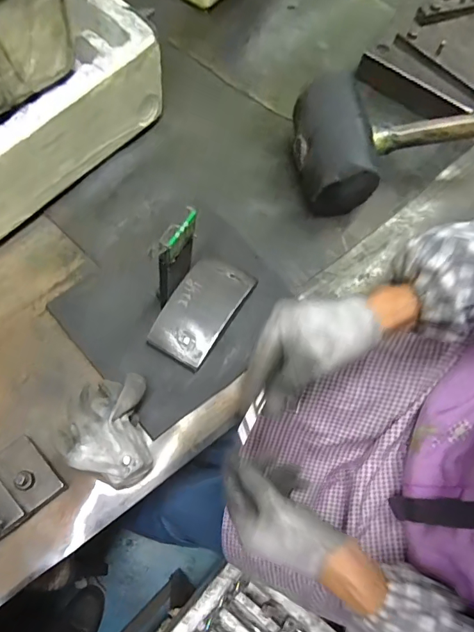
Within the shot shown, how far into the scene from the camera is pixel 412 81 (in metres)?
0.604

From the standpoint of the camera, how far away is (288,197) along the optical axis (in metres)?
0.536

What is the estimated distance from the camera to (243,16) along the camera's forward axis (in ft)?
2.106

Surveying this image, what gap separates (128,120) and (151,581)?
1.010 metres

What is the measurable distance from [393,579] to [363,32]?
629 mm

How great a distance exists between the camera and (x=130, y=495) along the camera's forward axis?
37.0 cm

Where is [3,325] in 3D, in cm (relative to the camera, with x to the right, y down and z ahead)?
(-24.2, 1.5, 42.8)

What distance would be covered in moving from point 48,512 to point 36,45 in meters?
0.397

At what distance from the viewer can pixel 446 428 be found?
1.410 ft

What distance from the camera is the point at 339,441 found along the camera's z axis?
0.495 meters

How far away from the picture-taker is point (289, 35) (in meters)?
0.632

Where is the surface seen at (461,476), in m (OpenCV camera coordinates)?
(0.201, 0.153, 0.396)

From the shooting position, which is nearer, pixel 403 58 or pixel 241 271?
pixel 241 271

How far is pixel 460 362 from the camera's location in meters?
0.470

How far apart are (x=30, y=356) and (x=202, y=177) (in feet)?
0.929

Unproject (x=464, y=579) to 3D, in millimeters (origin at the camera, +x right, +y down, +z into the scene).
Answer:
(205, 243, 372)

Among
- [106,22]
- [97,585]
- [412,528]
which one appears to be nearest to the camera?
[412,528]

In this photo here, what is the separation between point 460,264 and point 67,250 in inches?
14.44

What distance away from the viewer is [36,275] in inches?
18.19

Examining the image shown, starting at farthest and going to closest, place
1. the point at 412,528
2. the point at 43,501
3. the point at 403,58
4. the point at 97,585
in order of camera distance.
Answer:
the point at 97,585 > the point at 403,58 > the point at 412,528 > the point at 43,501

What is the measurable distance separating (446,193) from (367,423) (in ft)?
0.940

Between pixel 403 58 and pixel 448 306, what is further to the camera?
pixel 403 58
